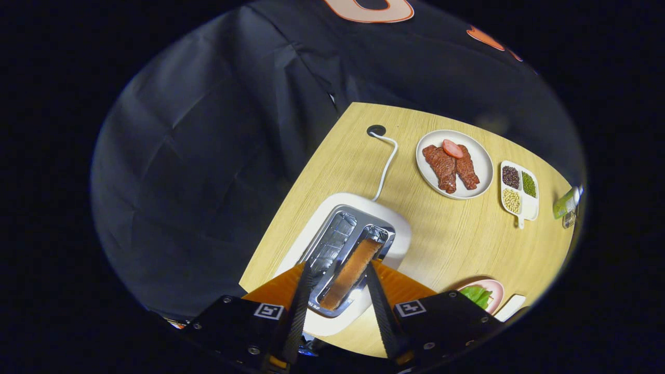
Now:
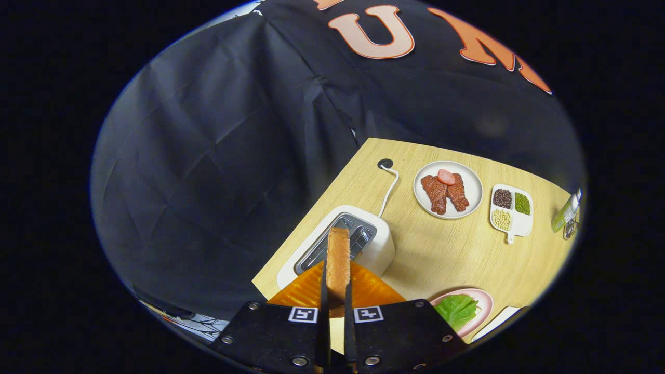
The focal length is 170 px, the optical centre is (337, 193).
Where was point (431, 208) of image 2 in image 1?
[439, 185]
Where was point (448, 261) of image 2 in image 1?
[461, 247]
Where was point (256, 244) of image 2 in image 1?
[235, 233]
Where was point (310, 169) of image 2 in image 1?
[285, 142]
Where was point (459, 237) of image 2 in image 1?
[471, 220]
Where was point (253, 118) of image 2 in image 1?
[216, 91]
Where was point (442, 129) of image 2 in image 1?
[437, 95]
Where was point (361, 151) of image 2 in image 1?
[345, 117]
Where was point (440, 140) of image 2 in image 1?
[433, 107]
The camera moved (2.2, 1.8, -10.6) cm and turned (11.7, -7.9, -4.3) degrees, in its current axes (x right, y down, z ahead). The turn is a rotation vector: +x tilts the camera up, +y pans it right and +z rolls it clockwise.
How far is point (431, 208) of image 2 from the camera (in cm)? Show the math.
Same point in image 1: (439, 185)
Lens distortion: too large to triangulate
Estimated depth ≈ 39.8 cm
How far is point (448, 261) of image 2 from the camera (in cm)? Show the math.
Same point in image 1: (461, 247)
Lens distortion: too large to triangulate
Estimated depth ≈ 30.4 cm
